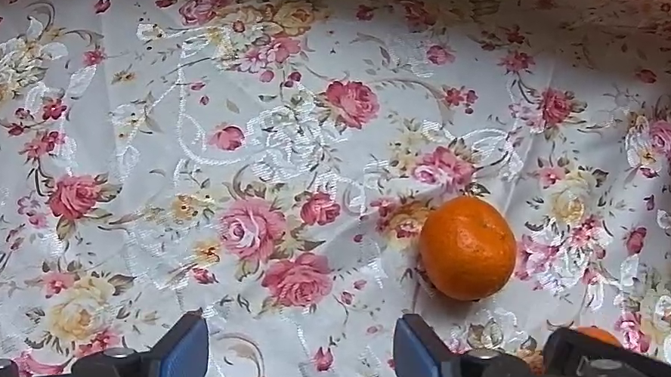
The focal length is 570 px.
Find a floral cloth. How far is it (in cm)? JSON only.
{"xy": [92, 22], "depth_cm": 26.8}
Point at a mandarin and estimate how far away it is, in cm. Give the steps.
Location: (465, 243)
Opposite edges: (444, 203), (490, 294)
Span in pixels = sqrt((490 - 444)^2 + (294 - 203)^2) = 102 px
Actual span: about 4.2 cm
Distance from the camera = focal length * actual span / span in pixels = 570 * 4.2 / 102 = 23.5 cm
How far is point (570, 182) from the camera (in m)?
0.26
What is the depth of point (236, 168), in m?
0.25
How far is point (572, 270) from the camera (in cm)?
25.2
